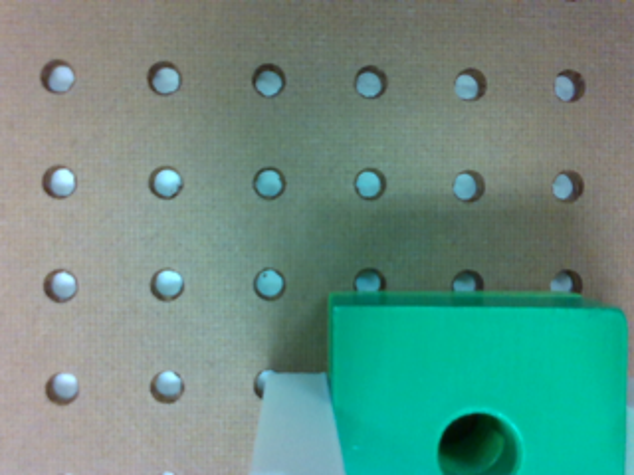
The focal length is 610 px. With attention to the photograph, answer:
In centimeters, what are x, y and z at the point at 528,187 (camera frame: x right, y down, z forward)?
(5.3, -1.2, 15.4)

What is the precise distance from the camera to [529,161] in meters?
0.154

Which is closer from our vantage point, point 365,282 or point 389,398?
point 389,398

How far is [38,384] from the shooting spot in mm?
149

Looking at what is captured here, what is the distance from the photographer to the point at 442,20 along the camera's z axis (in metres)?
0.152

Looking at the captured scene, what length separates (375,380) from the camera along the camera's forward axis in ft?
0.212

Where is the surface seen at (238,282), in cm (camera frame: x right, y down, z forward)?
(-2.0, 1.1, 15.1)

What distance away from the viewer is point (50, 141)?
0.483ft

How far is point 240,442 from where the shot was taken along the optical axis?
152mm

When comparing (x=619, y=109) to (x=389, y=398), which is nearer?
(x=389, y=398)

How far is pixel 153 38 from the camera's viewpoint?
148 millimetres

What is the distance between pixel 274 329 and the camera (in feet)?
0.498

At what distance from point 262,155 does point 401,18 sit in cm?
4.8

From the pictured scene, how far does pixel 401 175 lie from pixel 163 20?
6.9 cm

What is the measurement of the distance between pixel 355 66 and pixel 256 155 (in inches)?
1.30

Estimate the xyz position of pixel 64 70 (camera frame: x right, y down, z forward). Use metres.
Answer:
(-0.062, -0.040, 0.149)

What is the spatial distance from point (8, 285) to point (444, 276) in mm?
107

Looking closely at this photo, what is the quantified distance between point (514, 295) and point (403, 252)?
0.093 ft

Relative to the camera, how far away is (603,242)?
0.156 m

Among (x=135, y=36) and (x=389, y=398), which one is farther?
(x=135, y=36)

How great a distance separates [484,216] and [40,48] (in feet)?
0.380
